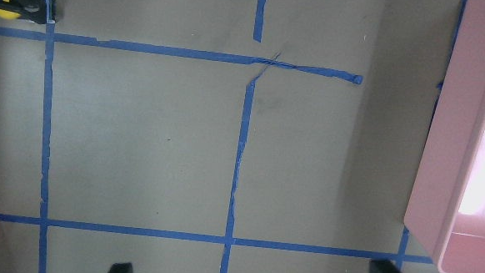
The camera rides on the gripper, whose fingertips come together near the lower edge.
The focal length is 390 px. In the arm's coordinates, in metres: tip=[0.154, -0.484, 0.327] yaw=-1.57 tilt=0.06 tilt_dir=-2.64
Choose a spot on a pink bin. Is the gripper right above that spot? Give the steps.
Pink bin: at (445, 216)
Going straight down, the gripper lands at: (224, 137)
Gap right in the image ≈ 0.233 m
Gap up in the image ≈ -0.079 m
Image right, in the arm's axes = (cos(yaw), sin(yaw)) = (cos(-1.57), sin(-1.57)) = (0.001, -1.000)
Image up, in the arm's axes = (-sin(yaw), cos(yaw)) = (1.000, 0.001)
Move = gap right × image right + gap up × image up = 0.233 × (0.001, -1.000) + (-0.079) × (1.000, 0.001) = (-0.079, -0.233) m
Target = tip + move = (0.154, -0.484) + (-0.079, -0.233) = (0.075, -0.717) m
Length of the move = √((-0.079)² + (-0.233)²) = 0.246 m
Lined up (within 0.02 m)? 0.246 ≥ 0.02, so no
